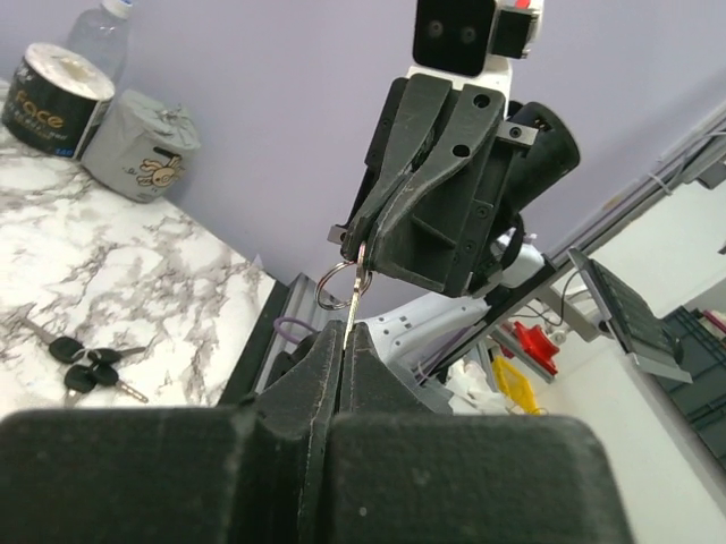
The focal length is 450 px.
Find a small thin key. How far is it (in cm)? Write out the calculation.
Position in the image: (79, 382)
Opposite edges: (79, 365), (79, 398)
Apparent size = 398 - 365 = 33 px
Actual size ~ 3.1 cm
Distance = focal length * actual size / apparent size = 450 * 3.1 / 33 = 42.3 cm
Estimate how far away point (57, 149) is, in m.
0.57
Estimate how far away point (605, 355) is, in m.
2.72
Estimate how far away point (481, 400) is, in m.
0.92
